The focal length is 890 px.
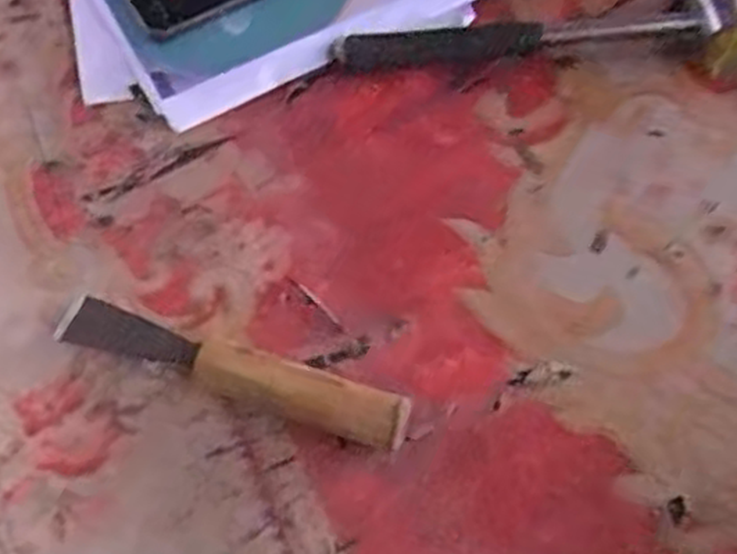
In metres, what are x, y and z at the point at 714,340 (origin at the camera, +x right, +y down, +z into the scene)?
(0.203, 0.037, 0.538)

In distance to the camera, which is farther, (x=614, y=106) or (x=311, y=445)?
(x=614, y=106)

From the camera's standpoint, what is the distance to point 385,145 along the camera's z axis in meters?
0.61

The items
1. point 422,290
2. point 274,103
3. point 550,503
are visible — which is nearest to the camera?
point 550,503

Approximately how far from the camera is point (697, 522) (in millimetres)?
494

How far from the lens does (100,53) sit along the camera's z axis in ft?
2.10

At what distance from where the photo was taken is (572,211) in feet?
1.90

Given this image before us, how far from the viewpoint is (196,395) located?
522 mm

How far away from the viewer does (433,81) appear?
0.63 m

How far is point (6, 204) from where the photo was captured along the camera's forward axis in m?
0.59

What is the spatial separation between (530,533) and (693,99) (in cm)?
32.7

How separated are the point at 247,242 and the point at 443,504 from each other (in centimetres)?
20.4

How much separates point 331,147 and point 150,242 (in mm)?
137

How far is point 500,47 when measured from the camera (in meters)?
0.63

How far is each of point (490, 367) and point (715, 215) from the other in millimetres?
176

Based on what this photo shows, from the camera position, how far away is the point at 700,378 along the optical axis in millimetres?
532

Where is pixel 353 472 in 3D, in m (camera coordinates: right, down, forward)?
(-0.009, 0.109, 0.502)

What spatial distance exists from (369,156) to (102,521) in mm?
286

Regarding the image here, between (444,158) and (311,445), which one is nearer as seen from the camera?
(311,445)

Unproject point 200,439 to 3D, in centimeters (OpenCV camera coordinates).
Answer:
(-9.7, 9.3, 51.5)

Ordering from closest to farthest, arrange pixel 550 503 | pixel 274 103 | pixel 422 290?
pixel 550 503 < pixel 422 290 < pixel 274 103
